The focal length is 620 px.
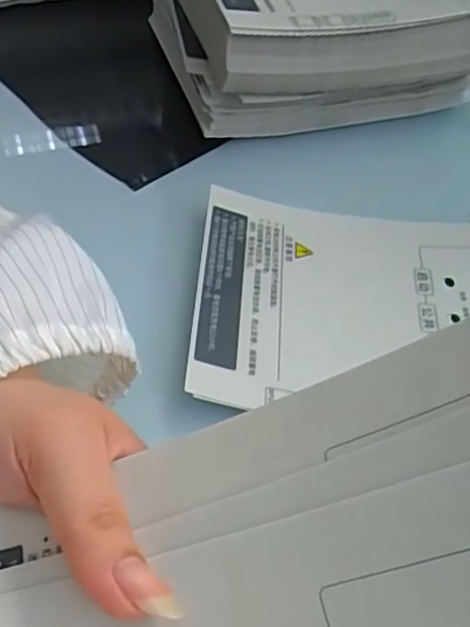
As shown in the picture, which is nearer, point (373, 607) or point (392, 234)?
point (373, 607)

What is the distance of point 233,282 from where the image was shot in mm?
310

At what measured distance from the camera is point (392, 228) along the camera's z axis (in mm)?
350

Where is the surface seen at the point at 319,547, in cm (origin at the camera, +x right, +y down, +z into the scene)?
(2.0, 5.8, 15.5)

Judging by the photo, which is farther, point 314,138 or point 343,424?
point 314,138

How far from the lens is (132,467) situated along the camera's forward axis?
183 millimetres

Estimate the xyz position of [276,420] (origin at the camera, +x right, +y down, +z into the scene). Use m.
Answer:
(0.011, 0.030, 0.173)

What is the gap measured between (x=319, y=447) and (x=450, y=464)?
1.25 inches

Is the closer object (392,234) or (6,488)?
(6,488)

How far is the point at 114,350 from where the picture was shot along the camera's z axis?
8.87 inches

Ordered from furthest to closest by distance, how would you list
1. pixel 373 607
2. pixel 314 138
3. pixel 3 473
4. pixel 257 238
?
pixel 314 138 > pixel 257 238 > pixel 3 473 > pixel 373 607

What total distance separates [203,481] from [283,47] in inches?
9.76

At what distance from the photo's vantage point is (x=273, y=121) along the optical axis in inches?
15.03

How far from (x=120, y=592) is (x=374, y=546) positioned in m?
0.062

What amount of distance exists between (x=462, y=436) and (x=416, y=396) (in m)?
0.014

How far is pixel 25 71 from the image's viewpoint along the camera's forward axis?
0.474m

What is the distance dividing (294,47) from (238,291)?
5.34 inches

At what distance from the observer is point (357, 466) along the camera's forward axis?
0.522 ft

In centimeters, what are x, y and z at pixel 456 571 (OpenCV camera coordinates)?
(4.8, 5.7, 14.2)

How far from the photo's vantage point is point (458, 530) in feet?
0.474

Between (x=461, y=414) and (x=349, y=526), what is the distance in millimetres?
38

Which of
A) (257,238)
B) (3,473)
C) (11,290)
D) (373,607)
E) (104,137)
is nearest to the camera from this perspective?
(373,607)

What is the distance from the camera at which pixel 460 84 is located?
414mm
